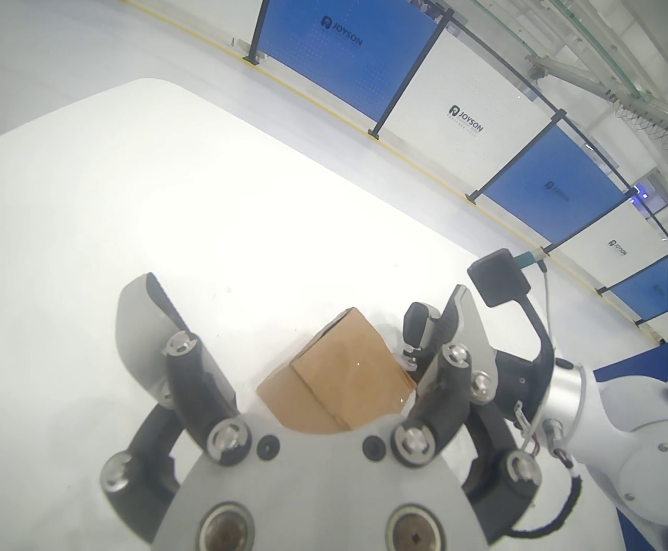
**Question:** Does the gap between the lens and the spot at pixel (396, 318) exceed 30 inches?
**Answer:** no

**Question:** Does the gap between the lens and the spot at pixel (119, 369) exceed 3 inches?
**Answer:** yes

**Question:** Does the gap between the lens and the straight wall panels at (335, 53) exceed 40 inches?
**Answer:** yes

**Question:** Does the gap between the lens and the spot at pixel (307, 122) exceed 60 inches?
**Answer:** yes

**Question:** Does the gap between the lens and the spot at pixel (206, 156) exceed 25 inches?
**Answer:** no

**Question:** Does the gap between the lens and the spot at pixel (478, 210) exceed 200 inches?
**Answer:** no

